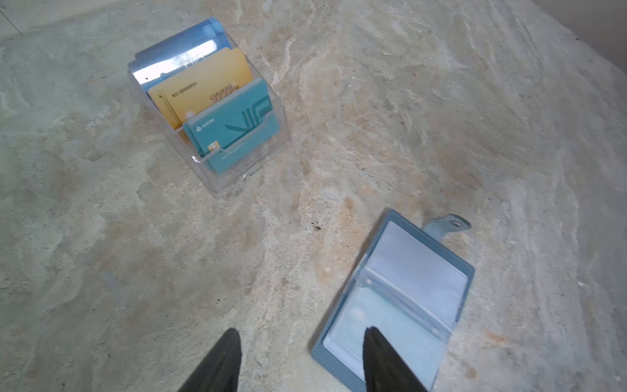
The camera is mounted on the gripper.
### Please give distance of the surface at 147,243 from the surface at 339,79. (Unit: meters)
My estimate is 0.294 m.

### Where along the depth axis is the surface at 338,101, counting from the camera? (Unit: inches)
Somewhere near 12.7 in.

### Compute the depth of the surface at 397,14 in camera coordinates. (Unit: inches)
That's 16.1 in.

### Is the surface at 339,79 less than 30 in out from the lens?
yes

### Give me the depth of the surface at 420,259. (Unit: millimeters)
About 251 mm.

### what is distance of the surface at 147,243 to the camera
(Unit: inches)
Its depth is about 8.7 in.

